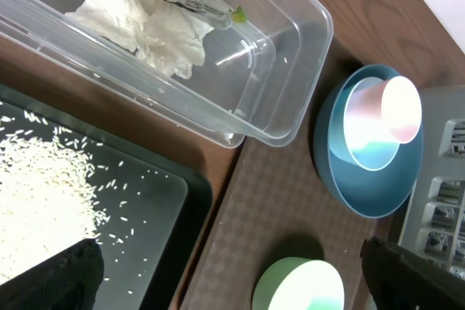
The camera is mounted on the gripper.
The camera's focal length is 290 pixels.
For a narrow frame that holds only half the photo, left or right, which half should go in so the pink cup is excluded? left
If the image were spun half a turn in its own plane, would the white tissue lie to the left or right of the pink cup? right
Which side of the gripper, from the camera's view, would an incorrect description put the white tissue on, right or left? right
